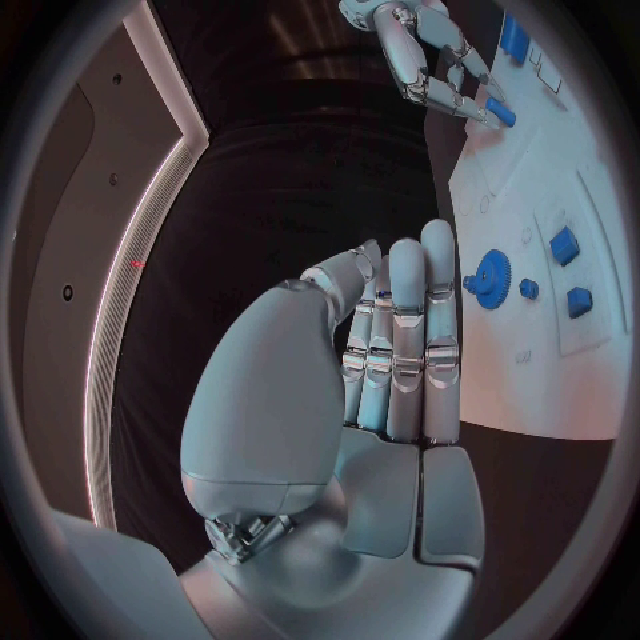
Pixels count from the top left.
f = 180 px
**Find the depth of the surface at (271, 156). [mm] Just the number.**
893

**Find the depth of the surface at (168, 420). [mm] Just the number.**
589

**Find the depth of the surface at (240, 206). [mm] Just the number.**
813

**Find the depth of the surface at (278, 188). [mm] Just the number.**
802

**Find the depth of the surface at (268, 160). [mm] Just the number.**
887

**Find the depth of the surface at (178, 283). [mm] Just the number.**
751

